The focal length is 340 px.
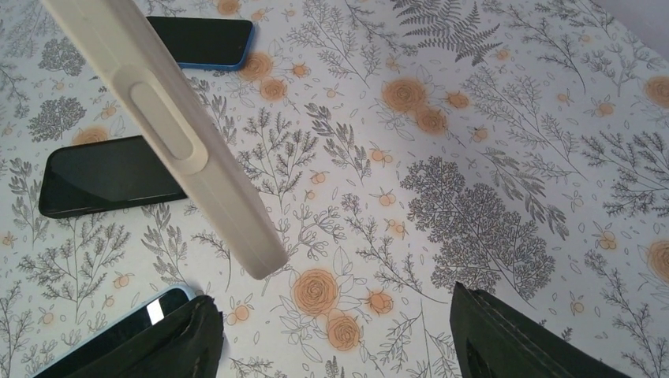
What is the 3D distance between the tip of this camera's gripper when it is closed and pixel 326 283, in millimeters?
206

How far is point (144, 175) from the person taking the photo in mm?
334

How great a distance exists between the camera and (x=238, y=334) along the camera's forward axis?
0.284m

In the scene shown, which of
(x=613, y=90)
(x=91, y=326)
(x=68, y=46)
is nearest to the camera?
(x=91, y=326)

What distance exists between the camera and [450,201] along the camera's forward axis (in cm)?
31.6

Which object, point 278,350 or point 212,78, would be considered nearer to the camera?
point 278,350

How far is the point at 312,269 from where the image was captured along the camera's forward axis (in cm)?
30.0

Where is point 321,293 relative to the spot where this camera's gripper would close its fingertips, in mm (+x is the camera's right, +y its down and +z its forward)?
(-14, 54, 197)

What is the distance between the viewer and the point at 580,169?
0.319 m

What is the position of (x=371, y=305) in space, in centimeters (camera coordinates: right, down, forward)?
(3.0, 9.6, 28.7)

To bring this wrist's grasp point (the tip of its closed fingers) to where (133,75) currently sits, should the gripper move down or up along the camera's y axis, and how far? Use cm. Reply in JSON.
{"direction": "up", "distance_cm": 5.9}

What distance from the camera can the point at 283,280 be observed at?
0.298m

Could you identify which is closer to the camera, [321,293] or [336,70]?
[321,293]

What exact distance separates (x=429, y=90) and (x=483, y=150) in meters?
0.086

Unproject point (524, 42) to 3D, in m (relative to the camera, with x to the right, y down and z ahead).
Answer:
(0.212, -0.169, 0.377)

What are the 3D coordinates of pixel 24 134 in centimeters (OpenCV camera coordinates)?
(-34.5, -6.4, 37.1)

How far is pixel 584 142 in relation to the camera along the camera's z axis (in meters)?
0.329

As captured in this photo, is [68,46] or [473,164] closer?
[473,164]

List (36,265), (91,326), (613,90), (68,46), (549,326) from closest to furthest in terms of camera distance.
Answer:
(549,326)
(91,326)
(36,265)
(613,90)
(68,46)

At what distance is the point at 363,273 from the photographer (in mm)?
296

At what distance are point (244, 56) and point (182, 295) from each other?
26.1 cm

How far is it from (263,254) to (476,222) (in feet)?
0.852

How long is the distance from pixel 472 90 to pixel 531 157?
91 mm

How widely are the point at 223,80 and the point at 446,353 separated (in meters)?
0.353

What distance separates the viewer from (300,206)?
32.2cm

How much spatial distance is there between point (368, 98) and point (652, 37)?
315 mm

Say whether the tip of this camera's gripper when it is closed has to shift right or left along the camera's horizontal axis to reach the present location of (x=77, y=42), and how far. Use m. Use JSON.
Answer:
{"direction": "left", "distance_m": 0.054}
